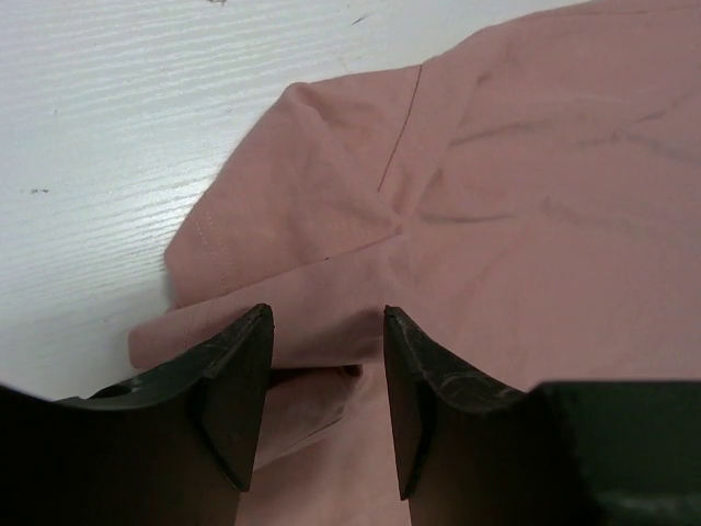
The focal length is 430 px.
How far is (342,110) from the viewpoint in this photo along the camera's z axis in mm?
202

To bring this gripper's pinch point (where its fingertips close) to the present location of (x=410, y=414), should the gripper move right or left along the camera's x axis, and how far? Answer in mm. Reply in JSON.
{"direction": "right", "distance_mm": 20}

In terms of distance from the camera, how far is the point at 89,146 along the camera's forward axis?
0.580ft

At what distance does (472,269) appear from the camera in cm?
23.2

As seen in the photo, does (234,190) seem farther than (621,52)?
No

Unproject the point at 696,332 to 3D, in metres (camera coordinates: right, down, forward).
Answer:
(0.242, 0.045, 0.291)

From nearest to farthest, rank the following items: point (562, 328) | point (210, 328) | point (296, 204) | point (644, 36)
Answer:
point (210, 328) → point (296, 204) → point (562, 328) → point (644, 36)

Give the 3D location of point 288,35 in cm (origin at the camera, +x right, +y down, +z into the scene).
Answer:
(-2.6, -11.1, 20.5)

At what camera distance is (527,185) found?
0.802 ft

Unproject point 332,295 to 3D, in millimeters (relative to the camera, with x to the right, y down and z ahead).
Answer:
(-4, 11, 169)

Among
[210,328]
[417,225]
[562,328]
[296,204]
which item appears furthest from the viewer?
[562,328]

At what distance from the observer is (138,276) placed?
0.182 metres

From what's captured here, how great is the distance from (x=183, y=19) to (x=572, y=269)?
245 mm

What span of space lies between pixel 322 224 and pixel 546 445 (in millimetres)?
154

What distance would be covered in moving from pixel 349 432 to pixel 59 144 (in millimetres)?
180

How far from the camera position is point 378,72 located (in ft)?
0.693

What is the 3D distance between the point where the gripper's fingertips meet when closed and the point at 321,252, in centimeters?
4.2

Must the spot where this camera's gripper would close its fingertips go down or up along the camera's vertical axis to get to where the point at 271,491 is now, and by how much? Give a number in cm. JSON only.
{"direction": "down", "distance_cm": 8.6}

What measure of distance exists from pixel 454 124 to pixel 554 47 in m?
0.091

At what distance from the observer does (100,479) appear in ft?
0.173

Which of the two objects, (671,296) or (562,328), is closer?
(562,328)

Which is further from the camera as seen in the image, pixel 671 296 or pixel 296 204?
pixel 671 296

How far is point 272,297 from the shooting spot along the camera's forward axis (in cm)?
16.7

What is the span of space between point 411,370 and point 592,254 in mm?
222

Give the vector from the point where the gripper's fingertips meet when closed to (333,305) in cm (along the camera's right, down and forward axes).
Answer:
(0.2, -0.2, 2.0)

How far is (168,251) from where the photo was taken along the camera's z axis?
0.589 ft

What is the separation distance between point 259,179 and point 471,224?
0.116m
